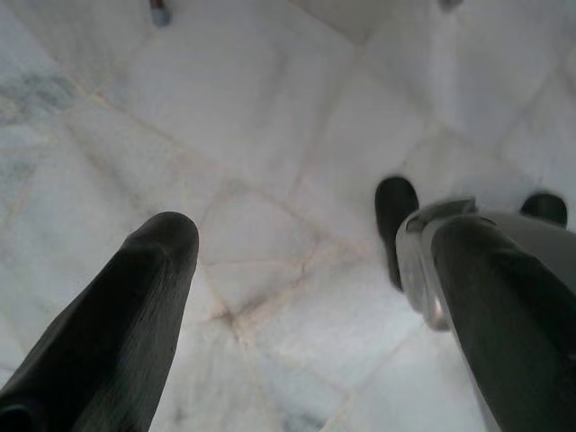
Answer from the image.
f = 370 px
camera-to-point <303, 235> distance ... 23.1 inches
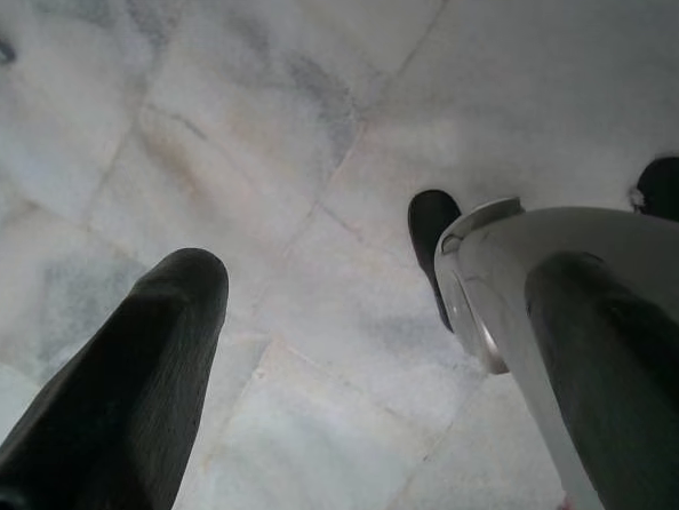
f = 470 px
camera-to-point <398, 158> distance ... 22.3 inches
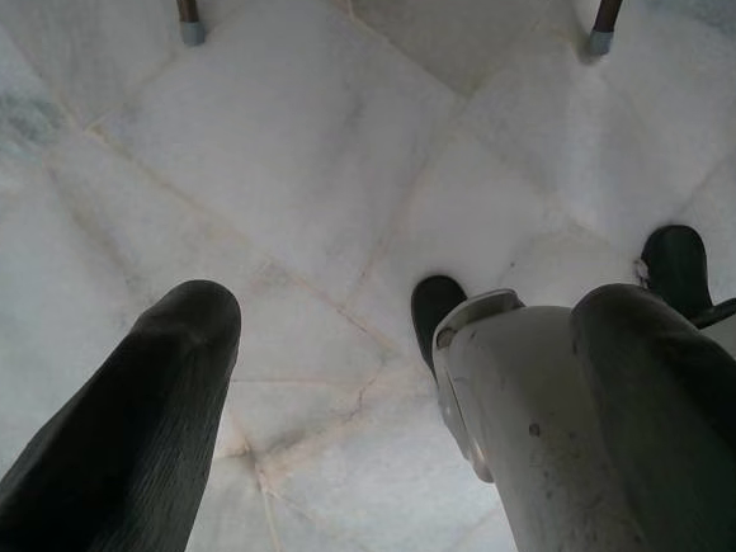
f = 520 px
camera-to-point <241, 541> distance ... 24.0 inches
